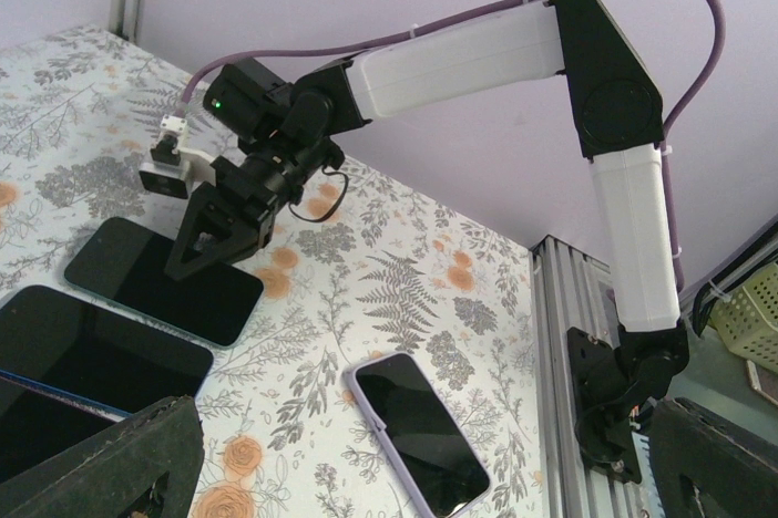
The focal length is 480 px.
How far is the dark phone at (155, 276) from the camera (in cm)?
39.7
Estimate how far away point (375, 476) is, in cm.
38.8
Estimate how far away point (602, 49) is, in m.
0.347
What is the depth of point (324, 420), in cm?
40.2
